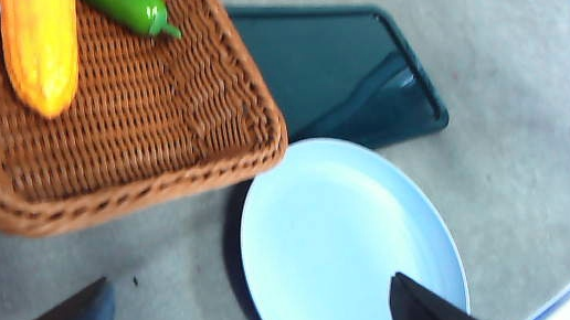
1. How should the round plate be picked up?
Grip it gently by the rim and keep it level so it doesn't slip.
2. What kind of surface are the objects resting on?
They are resting on a plain grey surface.
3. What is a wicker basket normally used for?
Holding or carrying things
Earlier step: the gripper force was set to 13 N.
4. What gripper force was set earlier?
13 N
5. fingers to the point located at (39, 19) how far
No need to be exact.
about 25 cm
